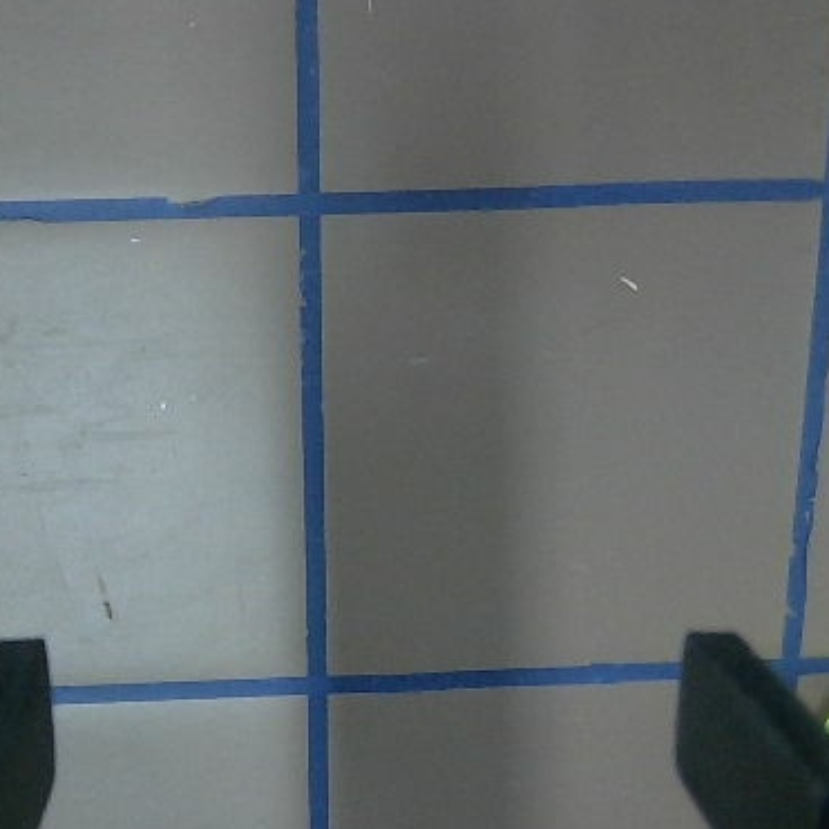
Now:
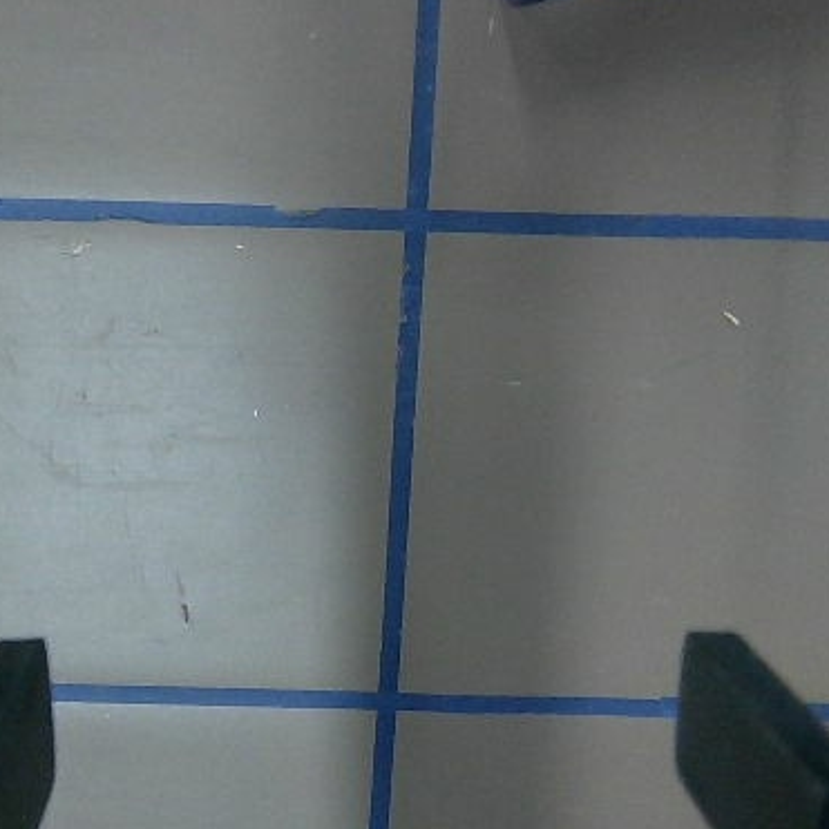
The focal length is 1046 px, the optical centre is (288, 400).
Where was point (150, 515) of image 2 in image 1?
[66, 514]
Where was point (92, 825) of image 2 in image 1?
hidden
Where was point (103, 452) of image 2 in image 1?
[14, 454]
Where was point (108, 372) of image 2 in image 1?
[12, 373]
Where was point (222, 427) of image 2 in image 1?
[131, 422]
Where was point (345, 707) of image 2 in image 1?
[275, 693]
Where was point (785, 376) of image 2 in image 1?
[687, 338]
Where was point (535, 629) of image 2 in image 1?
[459, 604]
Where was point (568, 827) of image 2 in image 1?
[507, 800]
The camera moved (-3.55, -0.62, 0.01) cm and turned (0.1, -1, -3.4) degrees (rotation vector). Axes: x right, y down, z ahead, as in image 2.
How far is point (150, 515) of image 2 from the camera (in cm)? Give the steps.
In image 1: (66, 514)
Lens distortion: small
With the camera's turn undone = (66, 514) rotated by (-0.1, 1, 3.4) degrees = (79, 503)
Parallax in x = 79 − 150 = -71 px
Pixels from centre = 79 − 288 = -209 px
Depth = (focal length × move right − pixels from centre × move ahead) / parallax = (1046 × (-3.55) − (-209) × 0.01) / (-71) = (-3713.3 − (-2.09)) / (-71) = -3711.21 / (-71) = 52.3 cm
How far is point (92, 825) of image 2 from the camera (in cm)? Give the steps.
In image 1: hidden, so can't triangulate
Depth ≈ 55.5 cm
